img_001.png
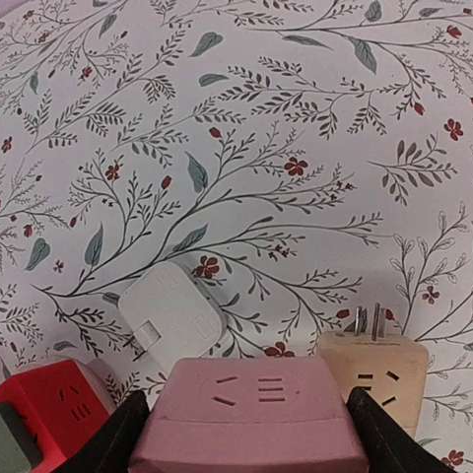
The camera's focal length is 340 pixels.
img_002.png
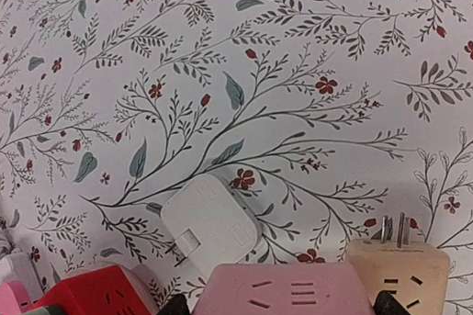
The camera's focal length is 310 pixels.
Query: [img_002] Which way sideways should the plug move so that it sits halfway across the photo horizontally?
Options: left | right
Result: left
